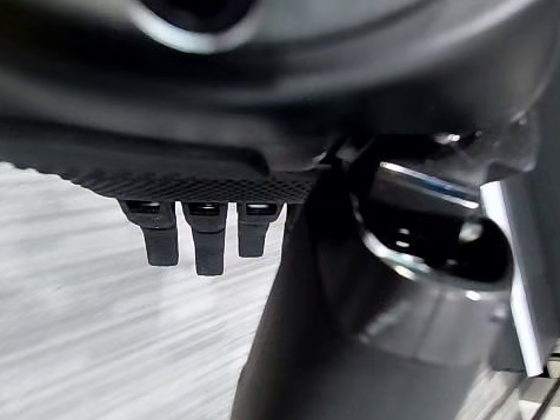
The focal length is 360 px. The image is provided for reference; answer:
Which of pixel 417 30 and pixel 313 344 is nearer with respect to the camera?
pixel 417 30

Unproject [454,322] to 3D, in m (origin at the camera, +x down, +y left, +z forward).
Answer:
(0.021, -0.032, 0.065)

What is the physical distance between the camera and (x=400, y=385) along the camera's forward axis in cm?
7.0

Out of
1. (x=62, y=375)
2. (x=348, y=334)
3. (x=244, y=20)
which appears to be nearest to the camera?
(x=244, y=20)

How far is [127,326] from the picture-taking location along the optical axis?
579mm

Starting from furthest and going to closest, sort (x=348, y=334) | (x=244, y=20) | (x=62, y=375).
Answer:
(x=62, y=375) > (x=348, y=334) > (x=244, y=20)

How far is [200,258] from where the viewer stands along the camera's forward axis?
0.596ft

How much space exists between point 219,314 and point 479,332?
656mm

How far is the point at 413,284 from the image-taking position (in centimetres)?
6.4

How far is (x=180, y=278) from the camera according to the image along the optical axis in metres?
0.640

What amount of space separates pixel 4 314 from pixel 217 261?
1.614 feet

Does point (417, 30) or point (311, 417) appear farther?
point (311, 417)

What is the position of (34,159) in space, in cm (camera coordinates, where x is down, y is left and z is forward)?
(-1.0, 4.8, 6.8)

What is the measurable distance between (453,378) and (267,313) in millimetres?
43

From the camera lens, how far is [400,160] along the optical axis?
70mm

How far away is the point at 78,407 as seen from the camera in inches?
20.58

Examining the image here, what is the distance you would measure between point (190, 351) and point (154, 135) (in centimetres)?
65.2

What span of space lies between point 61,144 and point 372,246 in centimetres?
5.9

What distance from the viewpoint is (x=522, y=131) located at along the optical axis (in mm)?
70

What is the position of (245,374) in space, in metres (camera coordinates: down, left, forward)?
(0.048, 0.010, 0.100)

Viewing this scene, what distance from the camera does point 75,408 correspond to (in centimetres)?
52.1

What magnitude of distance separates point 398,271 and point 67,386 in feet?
2.075

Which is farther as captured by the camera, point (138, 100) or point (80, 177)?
point (80, 177)
